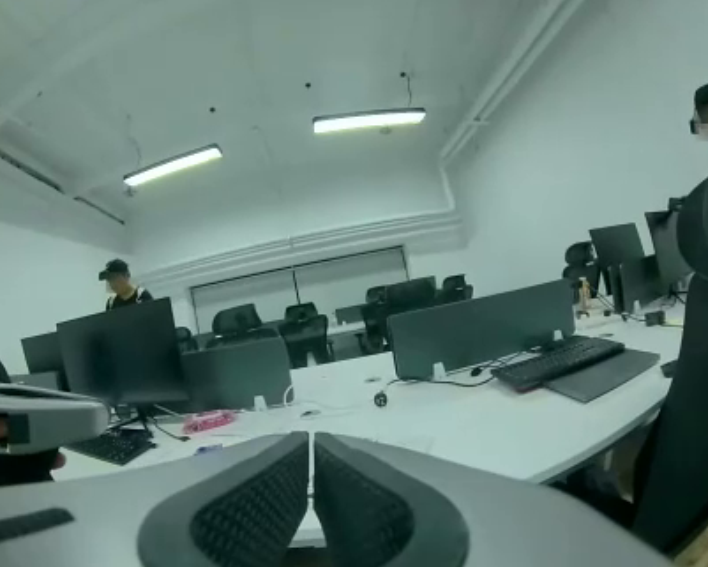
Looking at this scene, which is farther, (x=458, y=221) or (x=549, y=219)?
(x=458, y=221)

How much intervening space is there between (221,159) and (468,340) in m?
3.789

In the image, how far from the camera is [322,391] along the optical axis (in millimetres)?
1003

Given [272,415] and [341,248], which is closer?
[272,415]

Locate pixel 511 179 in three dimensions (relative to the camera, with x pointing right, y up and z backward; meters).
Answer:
(1.875, 1.227, -2.914)

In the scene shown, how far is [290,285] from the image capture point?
13.529ft

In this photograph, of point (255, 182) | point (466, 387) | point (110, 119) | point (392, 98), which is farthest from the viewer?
point (255, 182)

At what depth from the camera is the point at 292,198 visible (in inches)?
143.86

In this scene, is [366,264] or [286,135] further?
[366,264]

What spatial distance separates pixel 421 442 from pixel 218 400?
726mm

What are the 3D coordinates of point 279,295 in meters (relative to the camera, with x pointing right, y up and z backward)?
(-1.165, -0.192, -4.084)

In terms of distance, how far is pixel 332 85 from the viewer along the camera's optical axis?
8.695 ft

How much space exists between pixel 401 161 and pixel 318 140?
1272 millimetres

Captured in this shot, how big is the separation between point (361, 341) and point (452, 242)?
2194mm

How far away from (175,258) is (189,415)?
136.15 inches

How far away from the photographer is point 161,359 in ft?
2.379

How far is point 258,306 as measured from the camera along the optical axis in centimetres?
401.9

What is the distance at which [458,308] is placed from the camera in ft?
3.110

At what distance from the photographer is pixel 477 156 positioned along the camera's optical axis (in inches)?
134.88

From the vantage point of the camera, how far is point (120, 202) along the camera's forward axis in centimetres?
324.2

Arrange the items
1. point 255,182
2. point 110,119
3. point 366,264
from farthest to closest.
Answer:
1. point 366,264
2. point 255,182
3. point 110,119

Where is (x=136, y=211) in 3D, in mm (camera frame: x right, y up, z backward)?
(-3497, 1252, -3441)

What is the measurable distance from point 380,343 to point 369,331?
0.660 feet
